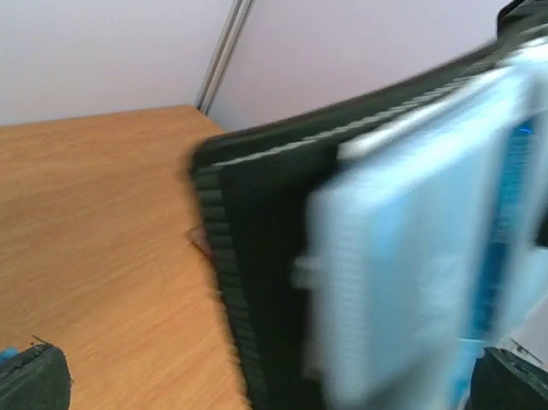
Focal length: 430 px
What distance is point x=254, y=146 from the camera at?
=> That's 6.5 cm.
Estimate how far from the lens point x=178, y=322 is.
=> Close to 49.5 cm.
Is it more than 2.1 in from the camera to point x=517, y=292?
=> yes
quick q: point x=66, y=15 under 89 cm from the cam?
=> yes
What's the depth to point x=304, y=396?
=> That's 8.6 cm.
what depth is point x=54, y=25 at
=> Its depth is about 60.0 cm.
